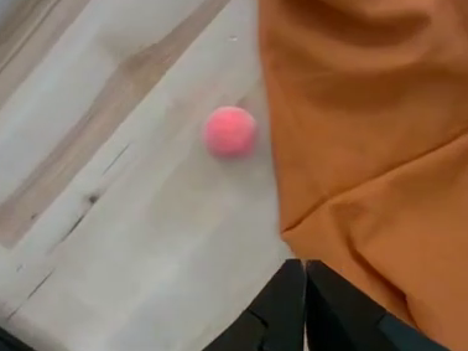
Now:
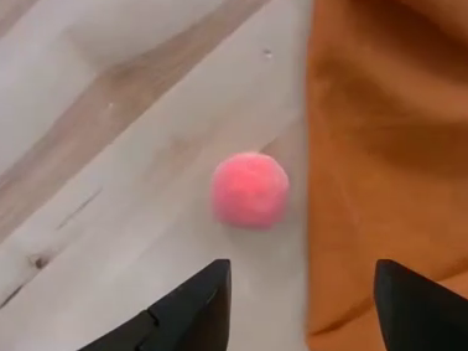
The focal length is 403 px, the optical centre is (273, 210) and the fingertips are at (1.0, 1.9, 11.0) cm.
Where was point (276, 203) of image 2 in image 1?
[250, 139]
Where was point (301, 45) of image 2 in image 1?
[254, 29]
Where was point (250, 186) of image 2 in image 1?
[231, 129]
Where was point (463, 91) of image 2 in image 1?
[363, 50]
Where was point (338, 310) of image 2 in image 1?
[299, 211]
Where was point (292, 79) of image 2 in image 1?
[251, 54]
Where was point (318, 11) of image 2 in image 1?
[262, 5]
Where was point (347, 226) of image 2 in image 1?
[300, 151]
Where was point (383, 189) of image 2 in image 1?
[321, 122]
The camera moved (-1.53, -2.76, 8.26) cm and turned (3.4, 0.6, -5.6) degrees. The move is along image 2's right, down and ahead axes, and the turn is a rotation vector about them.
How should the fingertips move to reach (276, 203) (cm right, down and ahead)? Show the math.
In image 1: (250, 139)
Lens distortion: small
Without the rotation = (250, 139) rotated by (-3.4, -0.6, 5.6) degrees = (252, 161)
Shift in y = 161 − 203 = -42 px
Pixels from centre = 161 − 210 = -49 px
Depth = (focal length × move down − pixels from centre × move ahead) ÷ shift = (403 × (-2.76) − (-49) × 8.26) ÷ (-42) = (-1112.28 − (-404.74)) ÷ (-42) = -707.54 ÷ (-42) = 16.8 cm
Right of the camera = (x − centre x) × depth ÷ focal length = (276 − 273) × 16.8 ÷ 403 = 0.1 cm
Down from the camera = (y − centre y) × depth ÷ focal length = (203 − 210) × 16.8 ÷ 403 = -0.3 cm
Offset = (right, down, depth) − fingertips = (0.1, -0.3, 16.8) − (1.0, 1.9, 11.0) = (-0.9, -2.2, 5.8) cm
Between the fingers? no
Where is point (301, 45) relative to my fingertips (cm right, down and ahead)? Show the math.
In image 1: (254, 29)
Lens distortion: small
Without the rotation = (254, 29) rotated by (-3.4, -0.6, 5.6) degrees = (266, 56)
Shift in x = 266 − 301 = -35 px
Pixels from centre = 266 − 273 = -7 px
Depth = (focal length × move right − pixels from centre × move ahead) ÷ shift = (403 × (-1.53) − (-7) × 8.26) ÷ (-35) = (-616.59 − (-57.82)) ÷ (-35) = -558.77 ÷ (-35) = 16.0 cm
Right of the camera = (x − centre x) × depth ÷ focal length = (301 − 273) × 16.0 ÷ 403 = 1.1 cm
Down from the camera = (y − centre y) × depth ÷ focal length = (45 − 210) × 16.0 ÷ 403 = -6.6 cm
Offset = (right, down, depth) − fingertips = (1.1, -6.6, 16.0) − (1.0, 1.9, 11.0) = (0.1, -8.5, 5.0) cm
Between the fingers? no
